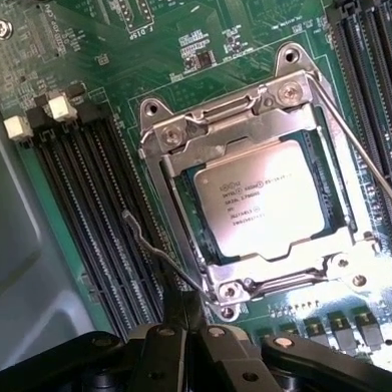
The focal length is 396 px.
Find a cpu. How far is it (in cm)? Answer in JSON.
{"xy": [263, 199], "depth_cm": 15.3}
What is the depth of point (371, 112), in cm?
14.3
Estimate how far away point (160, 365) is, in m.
0.089
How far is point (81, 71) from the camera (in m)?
0.161
